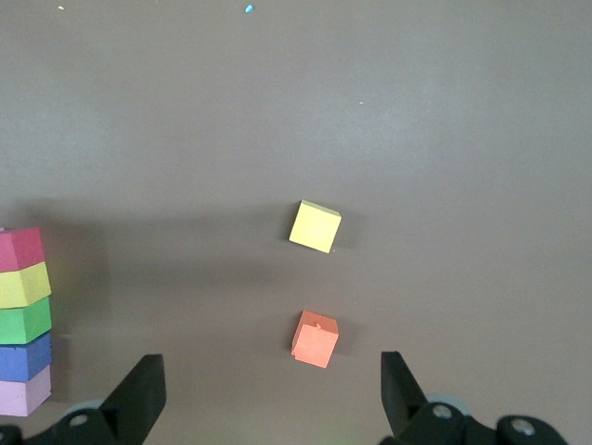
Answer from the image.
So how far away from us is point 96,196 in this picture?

24.0 inches.

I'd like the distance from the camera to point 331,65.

22.1 inches.

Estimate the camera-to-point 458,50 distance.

About 21.7 inches from the camera.

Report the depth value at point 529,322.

24.4 inches.

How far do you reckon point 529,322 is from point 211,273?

It's about 21.6 inches.

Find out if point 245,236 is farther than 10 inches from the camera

Yep

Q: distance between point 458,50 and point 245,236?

Estimated: 17.3 inches.

